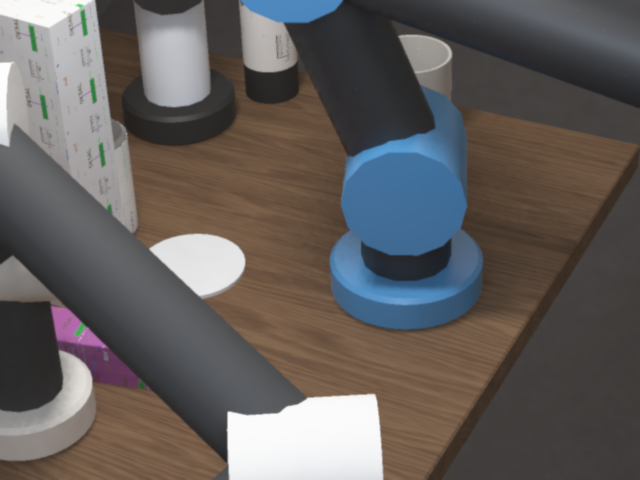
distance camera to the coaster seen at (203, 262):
1.43 m.
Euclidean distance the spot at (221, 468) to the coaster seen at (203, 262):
0.28 m.
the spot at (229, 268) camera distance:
1.42 m.
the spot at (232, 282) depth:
1.40 m.
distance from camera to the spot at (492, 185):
1.52 m.
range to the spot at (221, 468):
1.20 m.
